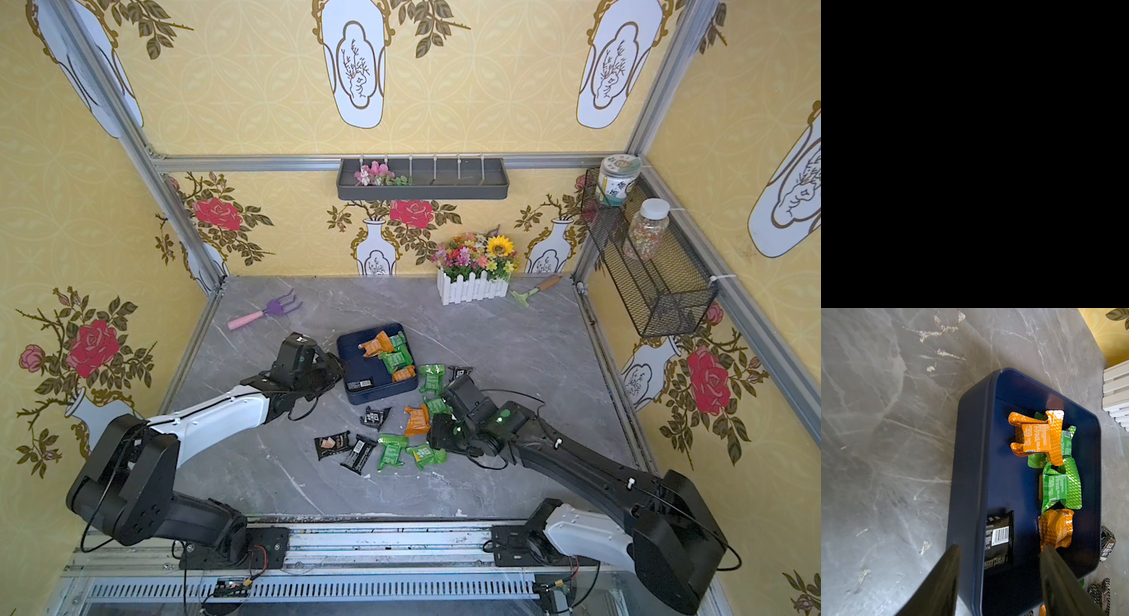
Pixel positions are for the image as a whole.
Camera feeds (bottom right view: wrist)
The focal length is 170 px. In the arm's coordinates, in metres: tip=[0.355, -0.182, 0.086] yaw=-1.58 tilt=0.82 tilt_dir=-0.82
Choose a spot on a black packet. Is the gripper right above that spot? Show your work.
Black packet: at (999, 539)
Where the gripper would land: (963, 532)
Gap right in the image ~ 0.051 m
Gap up in the image ~ -0.023 m
Image right, in the arm's axes = (cos(yaw), sin(yaw)) = (cos(-1.58), sin(-1.58)) = (-0.009, -1.000)
Image up, in the arm's axes = (-sin(yaw), cos(yaw)) = (1.000, -0.009)
Move = gap right * image right + gap up * image up = 0.051 * (-0.009, -1.000) + (-0.023) * (1.000, -0.009) = (-0.023, -0.051) m
New position = tip + move = (0.355, -0.182) + (-0.023, -0.051) = (0.332, -0.233) m
Length of the move = sqrt((-0.023)**2 + (-0.051)**2) = 0.056 m
Lined up (within 0.02 m)? 0.056 >= 0.02, so no
